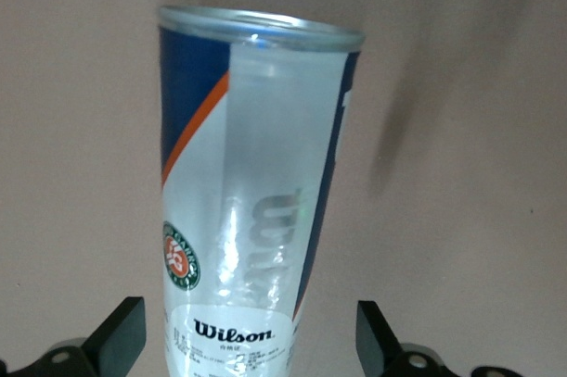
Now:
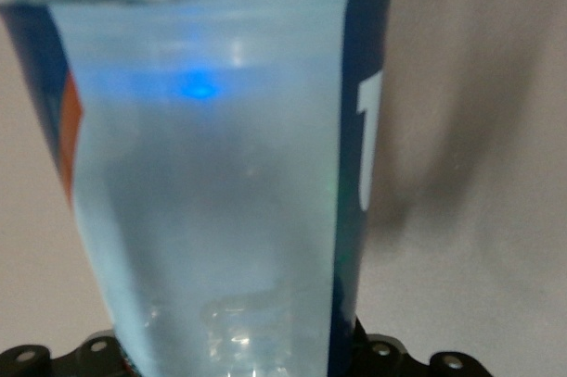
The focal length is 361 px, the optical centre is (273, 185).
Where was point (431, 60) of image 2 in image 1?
[370, 83]
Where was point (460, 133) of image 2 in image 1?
[384, 135]
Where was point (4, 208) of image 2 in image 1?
[40, 141]
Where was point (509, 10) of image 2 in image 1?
[418, 62]
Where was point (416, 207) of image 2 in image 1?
[350, 182]
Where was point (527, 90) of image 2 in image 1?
[426, 113]
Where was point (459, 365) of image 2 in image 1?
on the gripper
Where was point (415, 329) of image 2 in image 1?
[340, 280]
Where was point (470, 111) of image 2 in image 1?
[391, 121]
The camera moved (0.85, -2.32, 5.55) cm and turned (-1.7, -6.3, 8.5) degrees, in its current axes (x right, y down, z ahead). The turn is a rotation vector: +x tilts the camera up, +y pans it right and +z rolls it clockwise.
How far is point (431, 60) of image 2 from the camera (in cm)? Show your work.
In image 1: (370, 83)
Lens distortion: small
With the camera's turn undone = (370, 83) rotated by (1.7, 6.3, -8.5) degrees = (397, 51)
Parallax in x = 397 - 431 = -34 px
Pixels from centre = 397 - 273 = 124 px
Depth = (focal length · move right - pixels from centre · move ahead) / parallax = (361 · 0.85 - 124 · 5.55) / (-34) = (306.85 - 688.2) / (-34) = -381.35 / (-34) = 11.2 cm
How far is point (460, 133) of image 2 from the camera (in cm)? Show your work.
In image 1: (384, 135)
Lens distortion: small
With the camera's turn undone = (384, 135) rotated by (1.7, 6.3, -8.5) degrees = (420, 102)
Parallax in x = 420 - 460 = -40 px
Pixels from centre = 420 - 273 = 147 px
Depth = (focal length · move right - pixels from centre · move ahead) / parallax = (361 · 0.85 - 147 · 5.55) / (-40) = (306.85 - 815.85) / (-40) = -509 / (-40) = 12.7 cm
